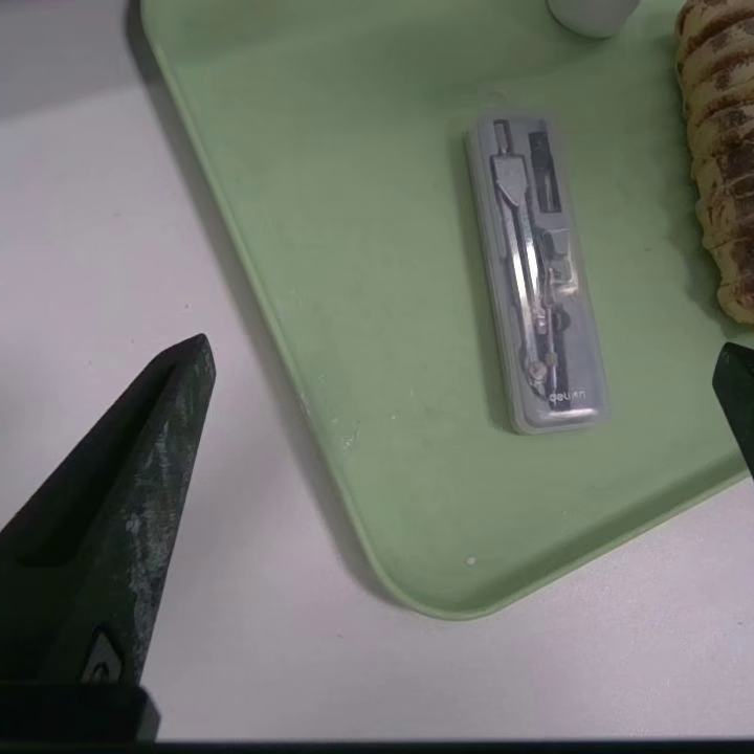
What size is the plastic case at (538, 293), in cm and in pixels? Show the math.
True span ≈ 12.0 cm
Edges: (507, 115), (563, 428)
Span in the image = √((563 - 507)² + (428 - 115)²) = 318 px
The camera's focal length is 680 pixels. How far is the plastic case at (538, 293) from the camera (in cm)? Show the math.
Distance = focal length · true span / span in the image = 680 · 12.0 / 318 = 25.7 cm
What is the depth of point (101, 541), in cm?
7.6
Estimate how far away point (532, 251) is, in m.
0.249
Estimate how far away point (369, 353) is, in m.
0.242
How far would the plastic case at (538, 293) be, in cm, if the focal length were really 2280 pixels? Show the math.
Distance = focal length · true span / span in the image = 2280 · 12.0 / 318 = 86.0 cm
